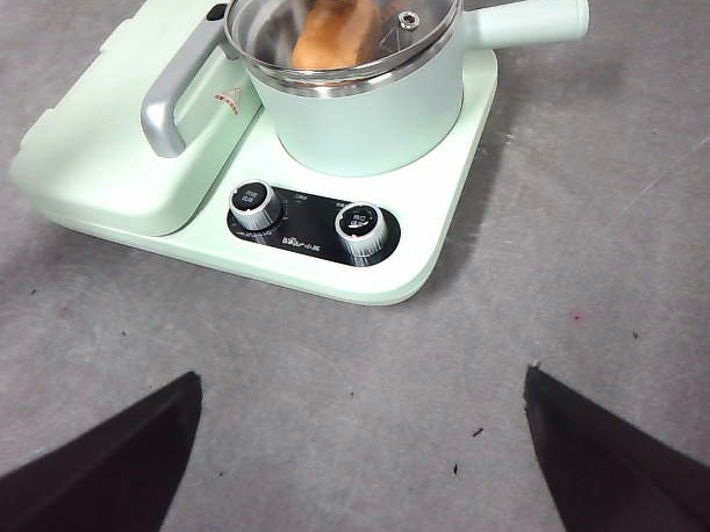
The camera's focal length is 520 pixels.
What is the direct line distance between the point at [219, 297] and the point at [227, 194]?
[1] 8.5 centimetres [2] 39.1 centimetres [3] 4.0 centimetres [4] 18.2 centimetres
[1] 8.5 centimetres
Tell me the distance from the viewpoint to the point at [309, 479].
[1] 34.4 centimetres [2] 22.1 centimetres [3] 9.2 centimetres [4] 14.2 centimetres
[1] 34.4 centimetres
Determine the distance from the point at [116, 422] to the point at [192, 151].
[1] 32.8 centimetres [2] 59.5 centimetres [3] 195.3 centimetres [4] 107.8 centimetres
[1] 32.8 centimetres
